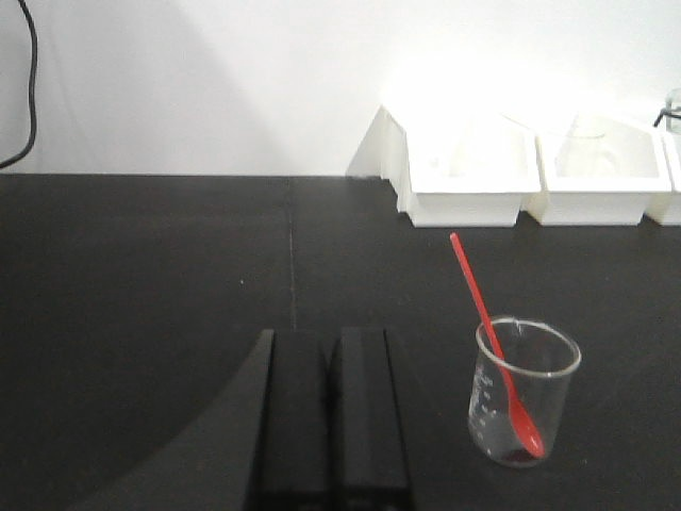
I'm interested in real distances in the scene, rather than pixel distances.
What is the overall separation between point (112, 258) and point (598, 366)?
0.460m

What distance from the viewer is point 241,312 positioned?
0.461 m

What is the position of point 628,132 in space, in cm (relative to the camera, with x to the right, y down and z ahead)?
(39.1, -12.9, 68.9)

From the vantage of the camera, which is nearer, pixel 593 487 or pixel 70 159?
pixel 593 487

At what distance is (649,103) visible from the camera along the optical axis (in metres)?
0.824

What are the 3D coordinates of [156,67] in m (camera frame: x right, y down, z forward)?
(-0.242, -0.232, 0.743)

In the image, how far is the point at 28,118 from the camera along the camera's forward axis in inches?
29.93

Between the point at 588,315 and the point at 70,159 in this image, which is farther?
the point at 70,159

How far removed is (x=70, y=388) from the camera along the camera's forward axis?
36.8cm

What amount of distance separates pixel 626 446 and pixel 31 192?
728mm

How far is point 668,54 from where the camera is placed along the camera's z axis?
79.6cm

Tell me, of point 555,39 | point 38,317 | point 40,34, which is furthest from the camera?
point 555,39

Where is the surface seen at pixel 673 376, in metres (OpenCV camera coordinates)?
(0.261, 0.109, 0.399)

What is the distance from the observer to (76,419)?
341mm

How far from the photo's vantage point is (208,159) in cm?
80.1

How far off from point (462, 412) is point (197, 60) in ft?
1.963

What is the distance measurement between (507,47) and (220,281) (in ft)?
1.808

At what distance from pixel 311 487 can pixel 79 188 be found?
750mm

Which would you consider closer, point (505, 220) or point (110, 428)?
point (110, 428)

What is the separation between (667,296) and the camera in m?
0.510

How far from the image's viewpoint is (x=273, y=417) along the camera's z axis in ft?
0.286

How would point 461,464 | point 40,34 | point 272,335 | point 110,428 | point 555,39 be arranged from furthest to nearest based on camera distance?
1. point 555,39
2. point 40,34
3. point 110,428
4. point 272,335
5. point 461,464

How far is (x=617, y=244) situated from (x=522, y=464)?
1.297 feet
